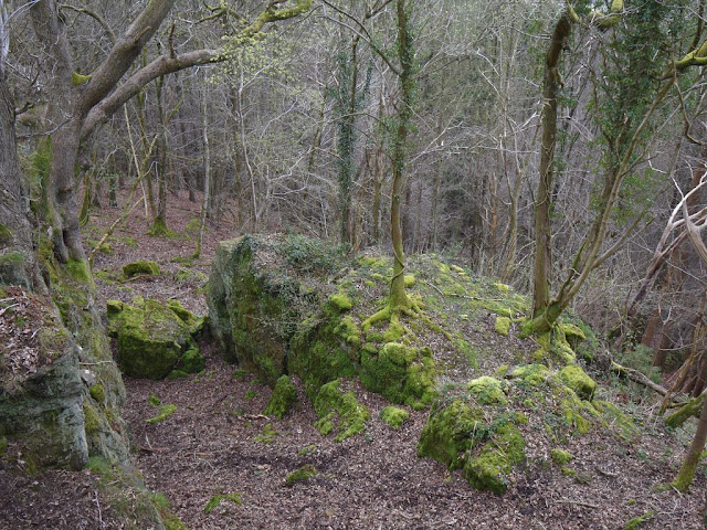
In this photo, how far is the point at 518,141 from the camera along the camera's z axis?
49.4 feet

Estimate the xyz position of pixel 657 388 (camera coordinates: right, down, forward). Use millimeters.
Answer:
(5286, 2139, 8188)

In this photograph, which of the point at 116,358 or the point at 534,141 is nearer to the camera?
the point at 116,358

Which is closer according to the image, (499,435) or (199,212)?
(499,435)

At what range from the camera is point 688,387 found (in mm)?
11852

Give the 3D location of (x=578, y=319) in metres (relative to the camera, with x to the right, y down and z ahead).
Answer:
(4.22, 1.03, 8.86)

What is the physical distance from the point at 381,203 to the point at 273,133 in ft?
14.5

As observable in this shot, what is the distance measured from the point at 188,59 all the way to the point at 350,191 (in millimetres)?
5297

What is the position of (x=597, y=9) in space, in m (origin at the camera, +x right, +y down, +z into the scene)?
(3.30, -3.46, 6.38)

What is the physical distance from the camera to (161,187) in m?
17.8

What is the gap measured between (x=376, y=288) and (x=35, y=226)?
547 cm

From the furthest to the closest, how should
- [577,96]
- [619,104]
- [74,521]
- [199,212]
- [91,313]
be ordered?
[199,212] → [577,96] → [91,313] → [619,104] → [74,521]

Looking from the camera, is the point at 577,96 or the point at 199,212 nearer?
the point at 577,96

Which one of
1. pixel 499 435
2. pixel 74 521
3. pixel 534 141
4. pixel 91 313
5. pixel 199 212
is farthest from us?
pixel 199 212

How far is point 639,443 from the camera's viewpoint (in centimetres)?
575

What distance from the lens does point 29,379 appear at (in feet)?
11.3

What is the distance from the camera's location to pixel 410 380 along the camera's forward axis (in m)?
6.87

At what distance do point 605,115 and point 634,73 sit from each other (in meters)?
0.60

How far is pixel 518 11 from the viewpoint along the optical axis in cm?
1139

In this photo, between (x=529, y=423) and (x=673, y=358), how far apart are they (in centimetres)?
1440

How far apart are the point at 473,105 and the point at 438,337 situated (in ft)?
40.9

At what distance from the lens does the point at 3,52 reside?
201 inches

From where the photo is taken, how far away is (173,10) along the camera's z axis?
12.2 meters
